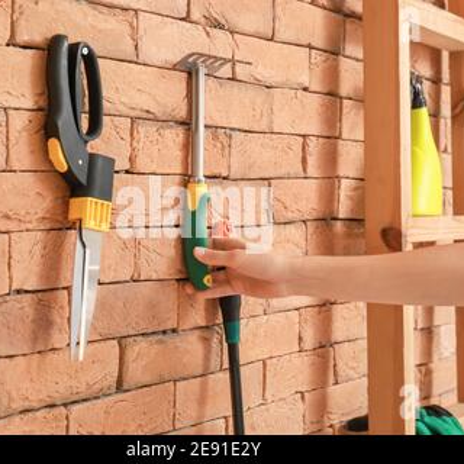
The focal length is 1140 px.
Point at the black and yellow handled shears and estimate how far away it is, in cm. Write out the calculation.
Pixel: (80, 171)
Edges: (63, 35), (80, 360)
Size in the image = √((80 − 63)² + (360 − 35)²) = 325 px
Actual size ≈ 32.9 cm
Depth = focal length × actual size / size in the image = 1140 × 32.9 / 325 = 115.4 cm
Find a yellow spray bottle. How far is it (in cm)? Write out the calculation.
Pixel: (424, 158)
Edges: (415, 74), (429, 215)
Size in the image = √((429 − 415)² + (215 − 74)²) = 142 px
Actual size ≈ 18.2 cm
Depth = focal length × actual size / size in the image = 1140 × 18.2 / 142 = 146.1 cm
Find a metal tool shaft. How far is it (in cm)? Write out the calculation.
Pixel: (197, 121)
Edges: (197, 181), (199, 64)
Size in the image = √((199 − 197)² + (181 − 64)²) = 117 px
Actual size ≈ 13.1 cm
Depth = focal length × actual size / size in the image = 1140 × 13.1 / 117 = 127.6 cm
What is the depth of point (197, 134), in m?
1.27
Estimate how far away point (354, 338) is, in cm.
150.3
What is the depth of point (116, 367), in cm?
122.8
